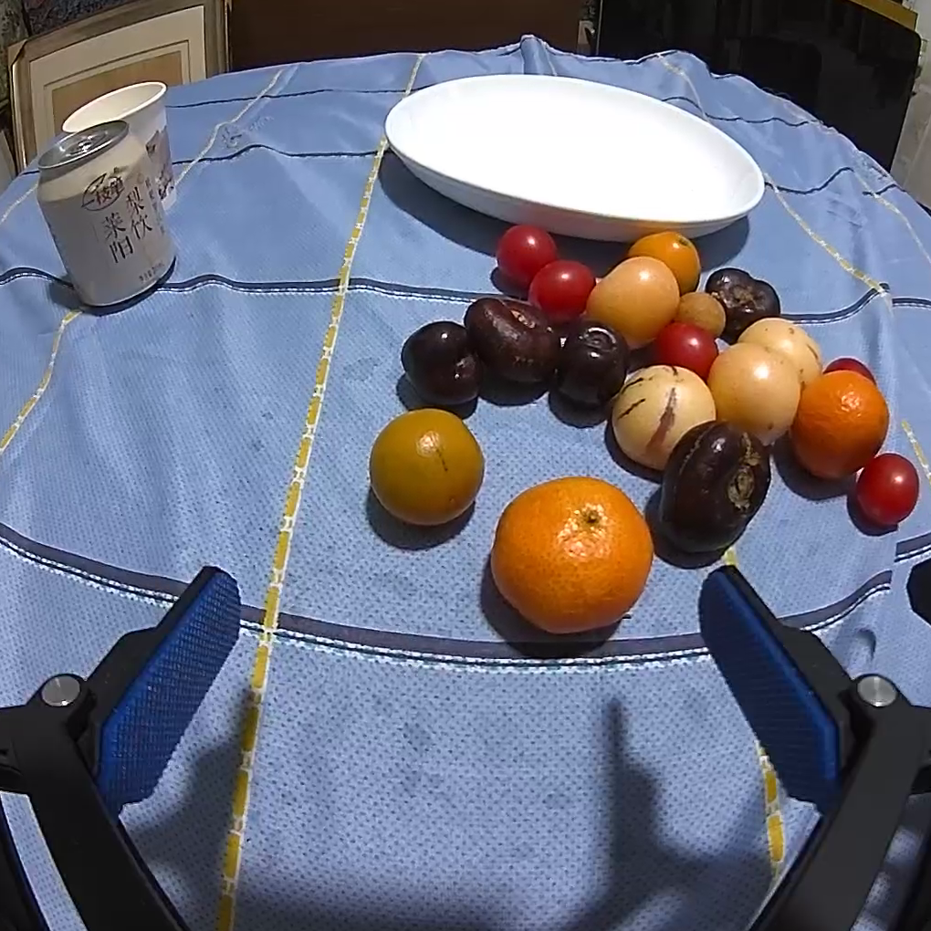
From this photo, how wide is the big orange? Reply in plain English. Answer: Around 4.5 cm, I'd say.
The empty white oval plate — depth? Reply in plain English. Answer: The depth is 36.9 cm.
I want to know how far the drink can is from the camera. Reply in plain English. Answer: I'd say 22.6 cm.
